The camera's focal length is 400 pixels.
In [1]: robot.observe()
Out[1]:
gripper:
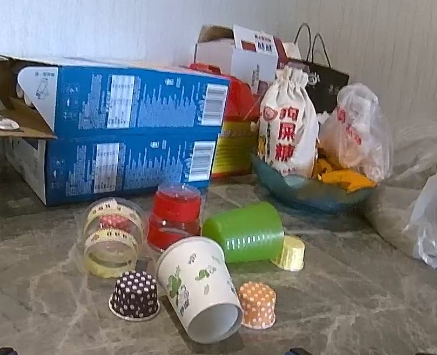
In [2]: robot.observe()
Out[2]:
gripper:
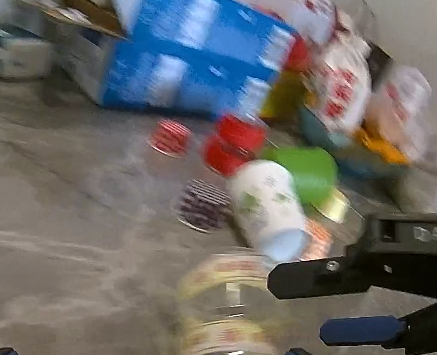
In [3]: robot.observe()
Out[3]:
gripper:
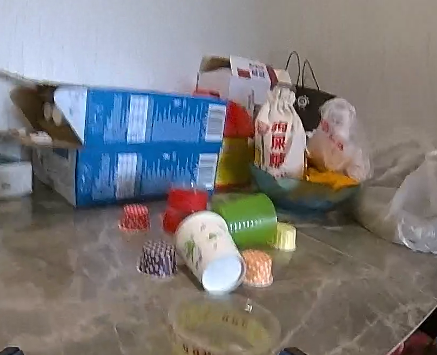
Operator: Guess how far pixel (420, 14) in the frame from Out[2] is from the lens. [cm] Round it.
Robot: Approx. 100 cm.
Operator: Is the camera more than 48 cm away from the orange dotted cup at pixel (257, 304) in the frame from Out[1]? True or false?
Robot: False.
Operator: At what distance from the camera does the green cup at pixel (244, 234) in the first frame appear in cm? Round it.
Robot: Approx. 46 cm.
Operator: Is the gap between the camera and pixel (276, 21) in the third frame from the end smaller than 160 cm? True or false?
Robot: True.
